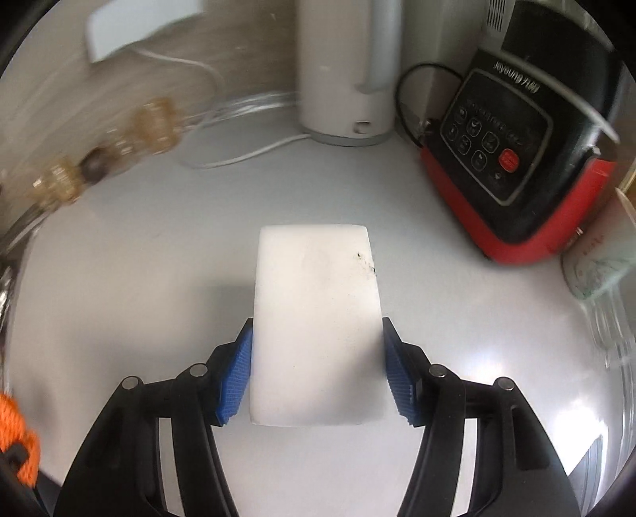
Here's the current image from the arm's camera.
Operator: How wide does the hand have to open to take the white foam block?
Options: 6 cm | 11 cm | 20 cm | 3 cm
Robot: 6 cm
